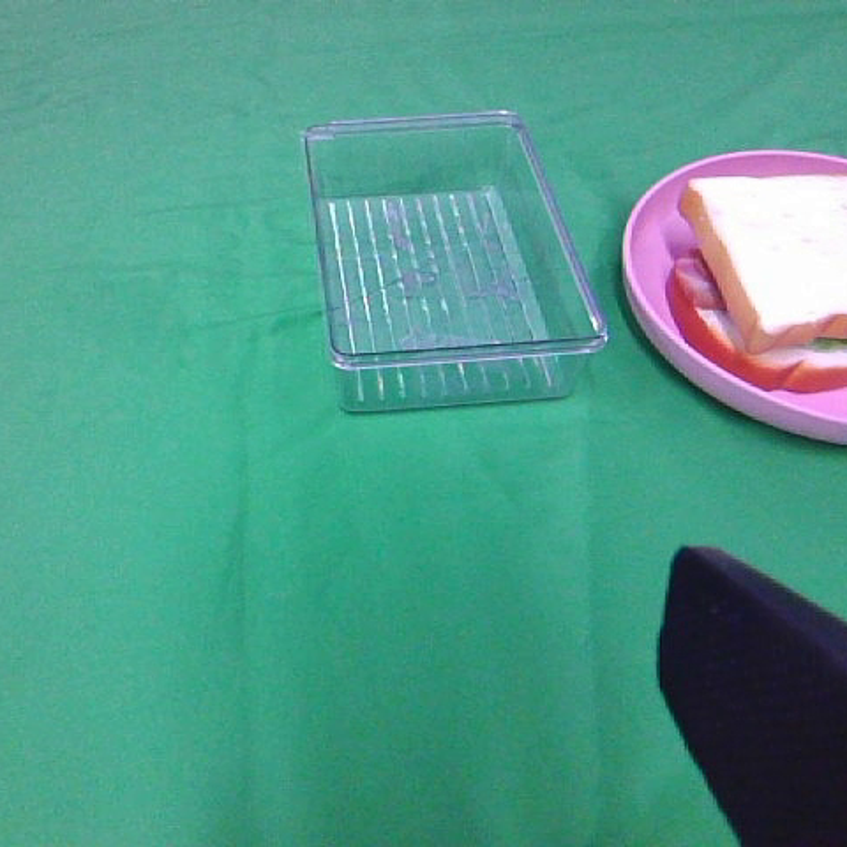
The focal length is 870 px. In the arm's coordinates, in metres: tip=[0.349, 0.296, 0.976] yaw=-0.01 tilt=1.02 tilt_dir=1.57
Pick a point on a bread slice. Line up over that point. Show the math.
Bread slice: at (793, 246)
Where the gripper would land: below the picture
Offset right in the picture: about 0.253 m
Offset up in the picture: about 0.293 m
Picture right, in the arm's axes = (cos(yaw), sin(yaw)) = (cos(-0.01), sin(-0.01)) = (1.000, -0.010)
Picture up, in the arm's axes = (-sin(yaw), cos(yaw)) = (0.010, 1.000)
Move = offset right * picture right + offset up * picture up = 0.253 * (1.000, -0.010) + 0.293 * (0.010, 1.000) = (0.256, 0.290) m
Target = tip + move = (0.349, 0.296) + (0.256, 0.290) = (0.605, 0.586) m
Length of the move = sqrt(0.256^2 + 0.290^2) = 0.387 m
Lined up already (within 0.02 m)? 0.387 >= 0.02, so no
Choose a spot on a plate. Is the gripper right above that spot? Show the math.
Plate: at (844, 415)
Where the gripper would land: below the picture
Offset right in the picture: about 0.263 m
Offset up in the picture: about 0.205 m
Picture right, in the arm's axes = (cos(yaw), sin(yaw)) = (cos(-0.01), sin(-0.01)) = (1.000, -0.010)
Picture up, in the arm's axes = (-sin(yaw), cos(yaw)) = (0.010, 1.000)
Move = offset right * picture right + offset up * picture up = 0.263 * (1.000, -0.010) + 0.205 * (0.010, 1.000) = (0.265, 0.202) m
Target = tip + move = (0.349, 0.296) + (0.265, 0.202) = (0.614, 0.498) m
Length of the move = sqrt(0.265^2 + 0.202^2) = 0.333 m
Lined up (within 0.02 m)? 0.333 >= 0.02, so no
